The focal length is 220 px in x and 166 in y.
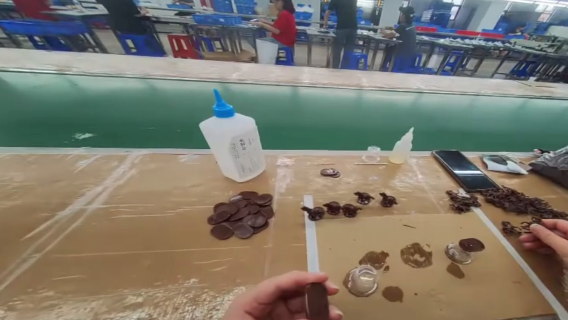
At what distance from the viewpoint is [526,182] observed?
372mm

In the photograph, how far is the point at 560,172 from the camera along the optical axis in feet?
1.165

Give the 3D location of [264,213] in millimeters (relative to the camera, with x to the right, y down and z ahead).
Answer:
(-29, 114, 368)

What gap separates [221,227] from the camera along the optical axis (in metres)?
0.358

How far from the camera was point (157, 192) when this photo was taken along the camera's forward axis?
1.472 ft

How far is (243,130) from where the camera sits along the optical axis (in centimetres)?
37.0

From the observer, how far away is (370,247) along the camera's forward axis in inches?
11.48

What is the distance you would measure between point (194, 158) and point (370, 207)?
392mm

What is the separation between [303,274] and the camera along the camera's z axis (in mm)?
181

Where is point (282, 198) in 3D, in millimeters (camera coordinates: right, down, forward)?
(0, 91, 401)

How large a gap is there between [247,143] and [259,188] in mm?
114

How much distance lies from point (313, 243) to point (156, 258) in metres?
0.205

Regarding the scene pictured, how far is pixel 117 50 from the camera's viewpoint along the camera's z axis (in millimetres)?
4221

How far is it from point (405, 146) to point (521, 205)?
0.870 ft

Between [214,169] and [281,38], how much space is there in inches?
147.56

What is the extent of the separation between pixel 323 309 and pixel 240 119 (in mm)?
325

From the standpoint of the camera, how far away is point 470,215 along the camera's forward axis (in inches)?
12.41

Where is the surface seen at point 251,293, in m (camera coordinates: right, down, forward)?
(-0.025, 0.146, 0.187)

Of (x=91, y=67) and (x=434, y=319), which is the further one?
(x=91, y=67)
